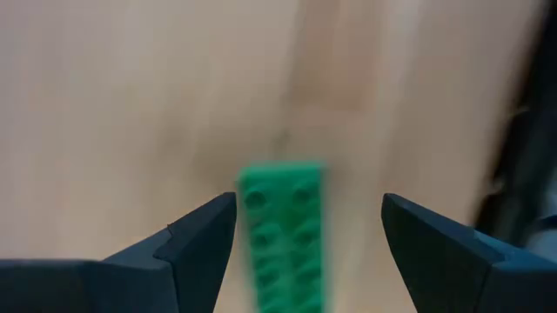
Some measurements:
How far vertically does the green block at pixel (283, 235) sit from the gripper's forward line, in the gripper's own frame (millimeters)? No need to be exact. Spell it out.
Down: fifteen millimetres
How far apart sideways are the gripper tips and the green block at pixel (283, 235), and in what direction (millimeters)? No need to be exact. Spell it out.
Left: nine millimetres
